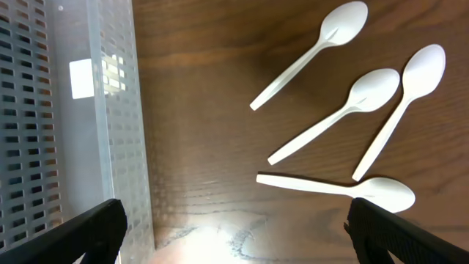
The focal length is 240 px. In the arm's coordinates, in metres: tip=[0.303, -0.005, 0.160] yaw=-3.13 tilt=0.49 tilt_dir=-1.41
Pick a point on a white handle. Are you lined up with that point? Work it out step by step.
White handle: pixel (292, 70)
Spot straight below the gripper: (245, 170)
Offset right in the picture ≈ 0.051 m
Offset up in the picture ≈ 0.109 m
Picture right, in the arm's axes = (cos(yaw), sin(yaw)) = (cos(-3.13), sin(-3.13)) = (-1.000, -0.012)
Picture up, in the arm's axes = (-sin(yaw), cos(yaw)) = (0.012, -1.000)
Move = offset right * picture right + offset up * picture up = 0.051 * (-1.000, -0.012) + 0.109 * (0.012, -1.000) = (-0.050, -0.110) m
New position = tip + move = (0.303, -0.005) + (-0.050, -0.110) = (0.253, -0.115) m
Length of the move = sqrt((-0.050)^2 + (-0.110)^2) = 0.121 m
Lined up (within 0.02 m)? 0.121 >= 0.02, so no
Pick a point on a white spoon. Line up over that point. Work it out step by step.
White spoon: pixel (383, 191)
Spot straight below the gripper: (245, 170)
Offset right in the picture ≈ 0.147 m
Offset up in the picture ≈ -0.021 m
Picture right, in the arm's axes = (cos(yaw), sin(yaw)) = (cos(-3.13), sin(-3.13)) = (-1.000, -0.012)
Picture up, in the arm's axes = (-sin(yaw), cos(yaw)) = (0.012, -1.000)
Move = offset right * picture right + offset up * picture up = 0.147 * (-1.000, -0.012) + (-0.021) * (0.012, -1.000) = (-0.147, 0.019) m
New position = tip + move = (0.303, -0.005) + (-0.147, 0.019) = (0.156, 0.014) m
Length of the move = sqrt((-0.147)^2 + 0.019^2) = 0.148 m
Already lined up (within 0.02 m)? 0.148 >= 0.02, so no
